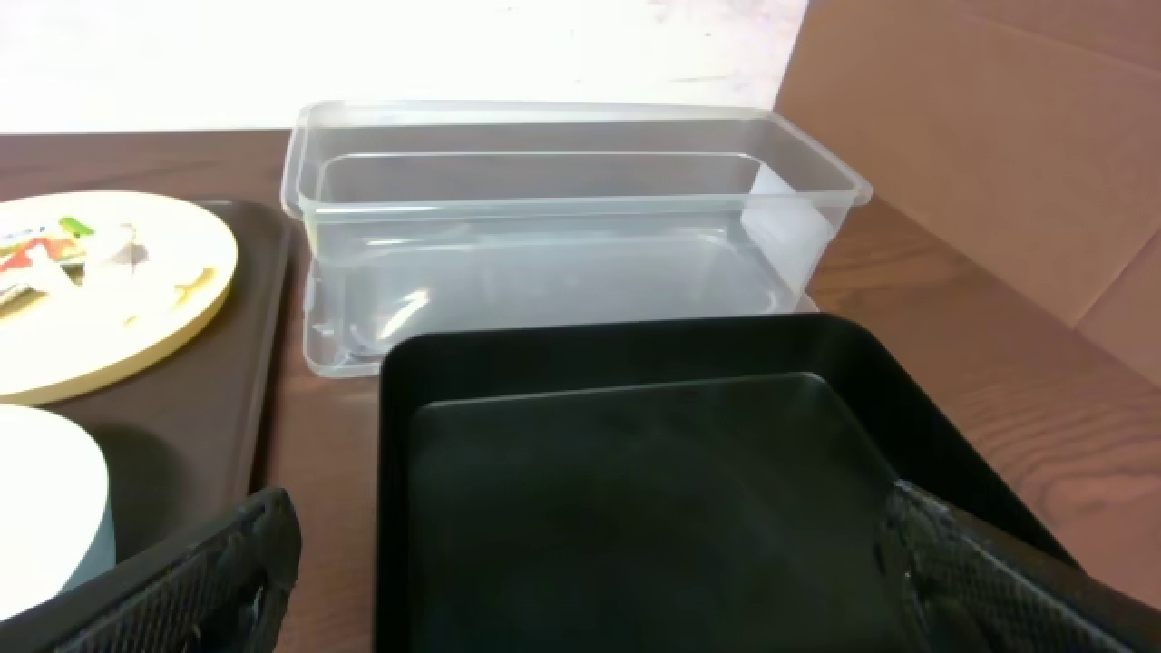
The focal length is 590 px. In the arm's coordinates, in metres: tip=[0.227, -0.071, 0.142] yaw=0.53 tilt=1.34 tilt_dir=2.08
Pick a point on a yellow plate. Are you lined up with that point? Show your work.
Yellow plate: pixel (69, 352)
Spot straight below the gripper: below the image
Error right in the image: about -0.249 m
Error up in the image: about 0.172 m
Image right, in the arm's axes = (cos(yaw), sin(yaw)) = (cos(0.53), sin(0.53)) = (0.863, 0.506)
Image up, in the arm's axes = (-sin(yaw), cos(yaw)) = (-0.506, 0.863)
Move = error right * image right + error up * image up = -0.249 * (0.863, 0.506) + 0.172 * (-0.506, 0.863) = (-0.302, 0.022) m
Goal = tip + move = (0.227, -0.071) + (-0.302, 0.022) = (-0.075, -0.049) m
Length of the move = sqrt((-0.302)^2 + 0.022^2) = 0.303 m
Lined up (within 0.02 m)? 0.303 >= 0.02, so no
